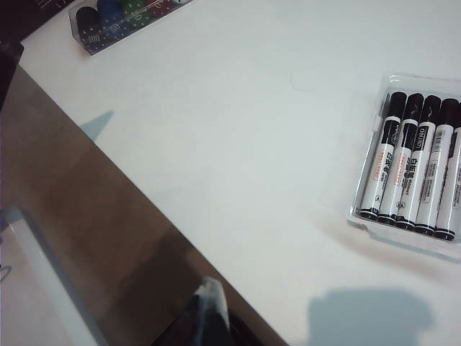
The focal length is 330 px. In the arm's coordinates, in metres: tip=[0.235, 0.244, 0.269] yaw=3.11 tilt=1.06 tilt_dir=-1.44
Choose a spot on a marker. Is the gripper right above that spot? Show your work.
Marker: at (377, 182)
Going straight down, the gripper lands at: (297, 334)
Error right in the picture ~ 0.086 m
Error up in the picture ~ 0.131 m
Picture right, in the arm's axes = (cos(yaw), sin(yaw)) = (cos(3.11), sin(3.11)) = (-1.000, 0.032)
Picture up, in the arm's axes = (-sin(yaw), cos(yaw)) = (-0.032, -1.000)
Move = error right * picture right + error up * picture up = 0.086 * (-1.000, 0.032) + 0.131 * (-0.032, -1.000) = (-0.090, -0.128) m
Goal = tip + move = (0.235, 0.244) + (-0.090, -0.128) = (0.145, 0.116) m
Length of the move = sqrt((-0.090)**2 + (-0.128)**2) = 0.156 m
Lined up (within 0.02 m)? 0.156 >= 0.02, so no
